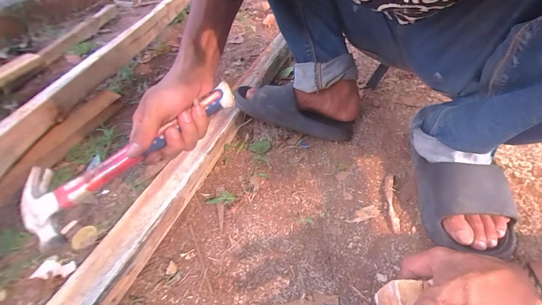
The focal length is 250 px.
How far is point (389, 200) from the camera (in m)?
0.40
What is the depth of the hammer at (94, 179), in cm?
29.9
